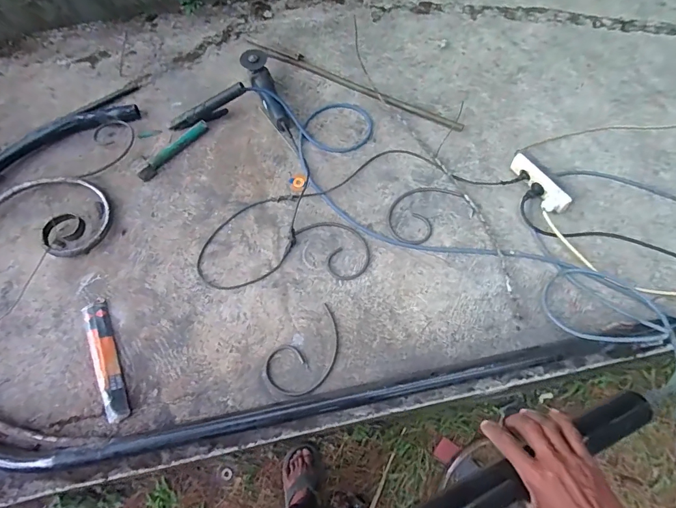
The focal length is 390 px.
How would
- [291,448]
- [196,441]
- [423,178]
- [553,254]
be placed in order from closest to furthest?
[196,441]
[553,254]
[423,178]
[291,448]

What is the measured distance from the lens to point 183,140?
1.265 metres

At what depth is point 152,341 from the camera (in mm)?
988

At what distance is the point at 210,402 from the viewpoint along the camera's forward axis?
90.8 centimetres

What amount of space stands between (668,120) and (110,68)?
197.1 cm

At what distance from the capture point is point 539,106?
1.244 metres

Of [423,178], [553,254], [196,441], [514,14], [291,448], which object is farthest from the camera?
[514,14]

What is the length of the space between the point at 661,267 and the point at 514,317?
1.368 feet

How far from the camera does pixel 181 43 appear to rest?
1.519 meters

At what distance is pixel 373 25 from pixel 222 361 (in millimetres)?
1302

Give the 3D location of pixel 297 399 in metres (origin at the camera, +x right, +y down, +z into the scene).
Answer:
(-0.090, 0.327, 0.875)

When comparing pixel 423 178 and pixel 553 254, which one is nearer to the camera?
pixel 553 254

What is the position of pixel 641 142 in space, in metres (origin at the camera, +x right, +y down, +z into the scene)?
(0.917, -0.335, 1.157)

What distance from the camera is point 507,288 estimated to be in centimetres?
97.1

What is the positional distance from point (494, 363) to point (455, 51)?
3.621 ft

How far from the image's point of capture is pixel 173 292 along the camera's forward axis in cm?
104.4

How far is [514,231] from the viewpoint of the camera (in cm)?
105.4

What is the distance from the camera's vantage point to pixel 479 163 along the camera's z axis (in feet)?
3.822

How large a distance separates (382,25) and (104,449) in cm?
157.6

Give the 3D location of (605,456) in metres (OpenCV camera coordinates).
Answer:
(0.841, 0.634, 1.217)

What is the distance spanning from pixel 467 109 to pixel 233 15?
3.371 ft

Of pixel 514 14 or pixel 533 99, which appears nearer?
pixel 533 99
